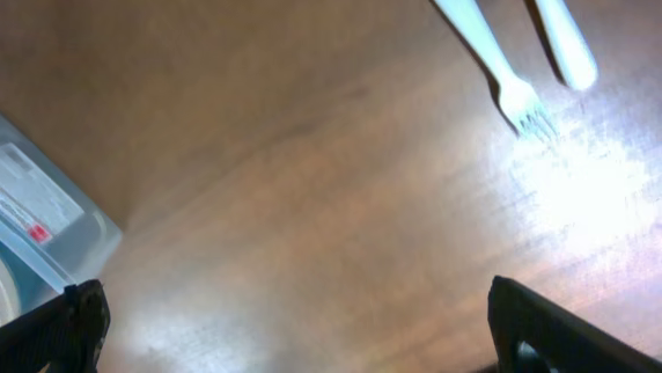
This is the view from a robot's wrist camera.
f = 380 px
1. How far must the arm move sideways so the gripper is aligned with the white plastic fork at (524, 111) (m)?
Right by 0.181 m.
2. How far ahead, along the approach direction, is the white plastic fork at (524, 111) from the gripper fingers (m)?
~0.207 m.
